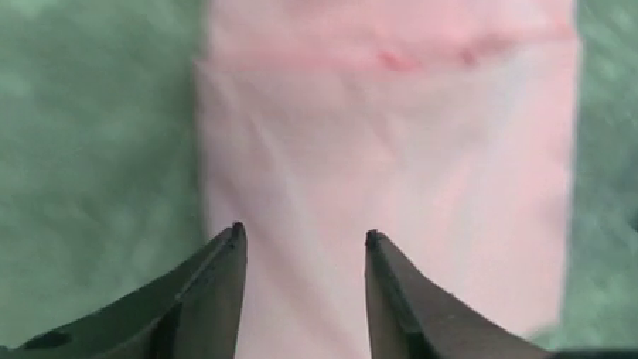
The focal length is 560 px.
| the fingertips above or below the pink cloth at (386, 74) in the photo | below |
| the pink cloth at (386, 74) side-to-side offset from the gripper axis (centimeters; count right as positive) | +3.4 |
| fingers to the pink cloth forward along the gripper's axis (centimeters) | 13.0 |
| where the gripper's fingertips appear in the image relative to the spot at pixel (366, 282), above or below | above |
